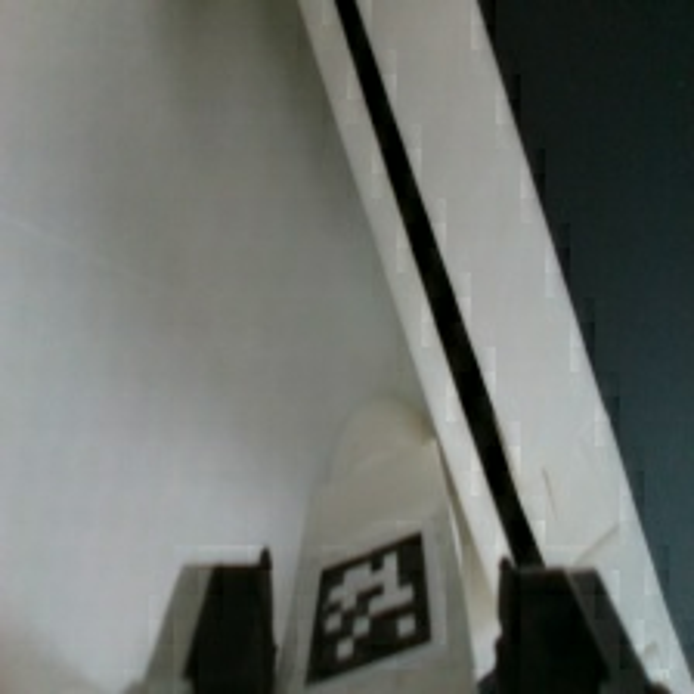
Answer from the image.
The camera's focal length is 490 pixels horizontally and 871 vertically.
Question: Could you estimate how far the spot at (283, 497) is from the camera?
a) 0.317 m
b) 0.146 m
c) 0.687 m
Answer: b) 0.146 m

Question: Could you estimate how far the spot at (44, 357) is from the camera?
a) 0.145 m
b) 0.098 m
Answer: a) 0.145 m

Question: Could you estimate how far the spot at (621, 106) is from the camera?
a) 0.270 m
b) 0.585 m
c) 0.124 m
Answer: c) 0.124 m

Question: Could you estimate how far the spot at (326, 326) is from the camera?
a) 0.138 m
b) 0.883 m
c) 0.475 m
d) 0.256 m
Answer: a) 0.138 m

